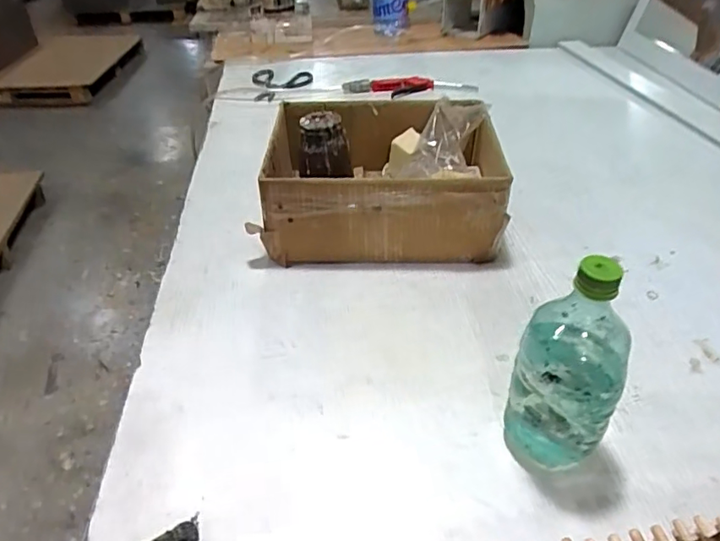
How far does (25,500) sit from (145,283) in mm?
867

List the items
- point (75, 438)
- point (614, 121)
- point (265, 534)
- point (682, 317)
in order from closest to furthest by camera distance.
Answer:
1. point (265, 534)
2. point (682, 317)
3. point (614, 121)
4. point (75, 438)

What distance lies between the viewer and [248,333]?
64.7 cm

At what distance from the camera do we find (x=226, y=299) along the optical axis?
704 millimetres

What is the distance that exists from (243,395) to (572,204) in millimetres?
561

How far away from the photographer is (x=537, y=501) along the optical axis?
47.9 cm

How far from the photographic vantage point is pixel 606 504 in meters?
0.476

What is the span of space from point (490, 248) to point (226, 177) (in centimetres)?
48.0

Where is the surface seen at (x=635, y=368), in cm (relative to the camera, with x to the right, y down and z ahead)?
(29.6, 10.5, 58.8)

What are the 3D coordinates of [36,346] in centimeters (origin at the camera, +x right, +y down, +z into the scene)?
(-106.4, 24.9, 180.4)

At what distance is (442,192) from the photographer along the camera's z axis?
0.684 meters

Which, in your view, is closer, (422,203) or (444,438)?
(444,438)

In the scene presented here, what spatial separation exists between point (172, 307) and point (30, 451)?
3.747ft

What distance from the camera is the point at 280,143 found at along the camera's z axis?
79.5 centimetres

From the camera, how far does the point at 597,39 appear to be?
1589 mm

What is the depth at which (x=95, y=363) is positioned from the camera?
70.94 inches

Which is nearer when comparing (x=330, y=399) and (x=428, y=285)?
(x=330, y=399)

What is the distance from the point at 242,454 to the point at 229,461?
14mm

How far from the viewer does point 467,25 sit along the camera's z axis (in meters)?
1.790

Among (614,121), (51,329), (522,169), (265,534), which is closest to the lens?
(265,534)

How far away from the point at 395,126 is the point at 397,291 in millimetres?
325

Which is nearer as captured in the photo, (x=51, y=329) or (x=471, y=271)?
(x=471, y=271)

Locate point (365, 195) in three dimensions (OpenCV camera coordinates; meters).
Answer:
(0.007, -0.095, 0.695)
